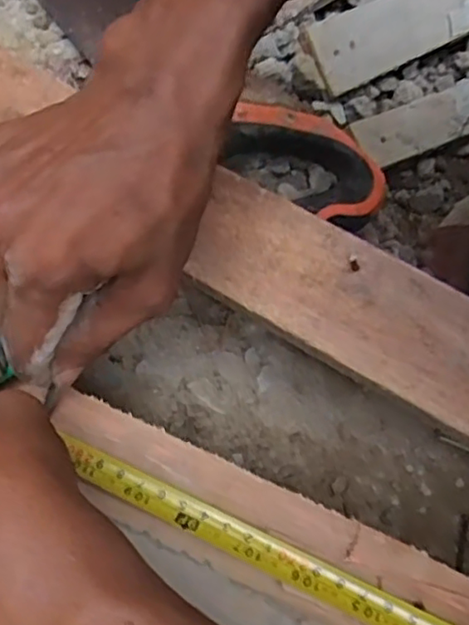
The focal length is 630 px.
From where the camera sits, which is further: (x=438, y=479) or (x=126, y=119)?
(x=438, y=479)

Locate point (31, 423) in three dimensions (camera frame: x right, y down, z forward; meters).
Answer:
(-0.066, 0.036, 0.199)

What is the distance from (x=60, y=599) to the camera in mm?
152

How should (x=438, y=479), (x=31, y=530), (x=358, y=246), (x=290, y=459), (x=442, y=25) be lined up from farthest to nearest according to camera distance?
(x=442, y=25)
(x=438, y=479)
(x=290, y=459)
(x=358, y=246)
(x=31, y=530)

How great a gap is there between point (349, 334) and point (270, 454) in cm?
9.4

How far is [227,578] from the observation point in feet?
0.816

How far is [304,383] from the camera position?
0.410m

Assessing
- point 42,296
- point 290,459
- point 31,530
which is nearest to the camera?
point 31,530

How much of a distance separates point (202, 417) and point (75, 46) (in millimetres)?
289

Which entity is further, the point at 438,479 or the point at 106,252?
the point at 438,479

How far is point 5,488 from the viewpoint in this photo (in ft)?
0.555

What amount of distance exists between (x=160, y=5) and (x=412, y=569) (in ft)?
0.760

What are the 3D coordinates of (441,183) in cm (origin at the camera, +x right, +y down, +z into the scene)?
(17.0, -10.4, 56.8)

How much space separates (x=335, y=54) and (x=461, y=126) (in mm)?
119

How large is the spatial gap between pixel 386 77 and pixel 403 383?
0.357 m

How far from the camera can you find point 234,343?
1.318 feet

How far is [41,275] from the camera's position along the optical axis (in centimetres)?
19.7

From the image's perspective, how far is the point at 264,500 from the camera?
26.4cm

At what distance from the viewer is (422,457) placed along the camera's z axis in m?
0.427

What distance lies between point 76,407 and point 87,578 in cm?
13.0

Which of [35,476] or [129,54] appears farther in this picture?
[129,54]

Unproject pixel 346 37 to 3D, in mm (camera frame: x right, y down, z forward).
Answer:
(87, -217, 555)

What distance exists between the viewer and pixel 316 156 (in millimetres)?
484
